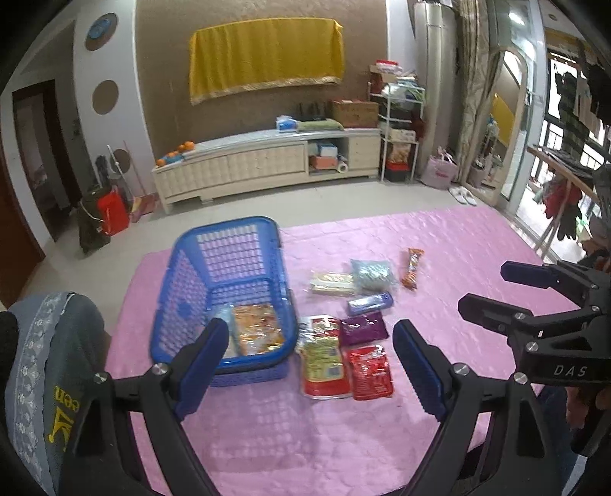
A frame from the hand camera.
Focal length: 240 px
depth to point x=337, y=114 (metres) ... 1.49
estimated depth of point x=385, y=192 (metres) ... 1.62
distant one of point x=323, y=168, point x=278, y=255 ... point x=323, y=168
